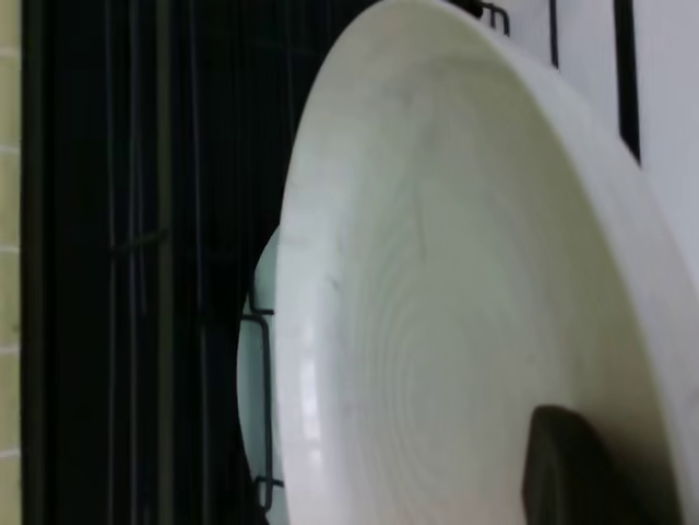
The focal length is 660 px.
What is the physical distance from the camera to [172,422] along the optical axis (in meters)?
0.245

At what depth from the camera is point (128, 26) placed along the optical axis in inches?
13.98

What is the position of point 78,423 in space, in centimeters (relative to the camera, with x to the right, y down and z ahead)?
(-12.7, 6.9, 32.8)

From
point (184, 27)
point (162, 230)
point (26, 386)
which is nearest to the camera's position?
point (162, 230)

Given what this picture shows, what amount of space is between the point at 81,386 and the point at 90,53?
0.169 m

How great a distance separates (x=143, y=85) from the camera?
0.357m

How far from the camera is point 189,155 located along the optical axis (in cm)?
36.9

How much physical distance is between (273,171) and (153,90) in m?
0.081

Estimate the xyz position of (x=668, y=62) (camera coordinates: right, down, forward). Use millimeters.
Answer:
(194, -128, 393)

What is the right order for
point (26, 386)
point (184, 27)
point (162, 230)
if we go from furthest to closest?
point (184, 27) > point (26, 386) > point (162, 230)

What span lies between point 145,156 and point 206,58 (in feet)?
0.233

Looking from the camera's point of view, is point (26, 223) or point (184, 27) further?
point (184, 27)

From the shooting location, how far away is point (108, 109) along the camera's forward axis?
0.346 meters

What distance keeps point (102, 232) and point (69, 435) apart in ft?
0.333

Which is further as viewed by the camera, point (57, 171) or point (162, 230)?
point (57, 171)

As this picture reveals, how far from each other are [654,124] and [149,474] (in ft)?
1.153

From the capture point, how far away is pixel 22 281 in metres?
0.321

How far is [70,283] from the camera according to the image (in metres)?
0.330

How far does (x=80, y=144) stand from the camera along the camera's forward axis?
1.104 feet

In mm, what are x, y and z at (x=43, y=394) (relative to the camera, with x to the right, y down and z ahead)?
(-141, 54, 320)

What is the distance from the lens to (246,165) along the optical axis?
390mm

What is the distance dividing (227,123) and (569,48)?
241mm

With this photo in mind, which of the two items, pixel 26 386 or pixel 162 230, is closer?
pixel 162 230
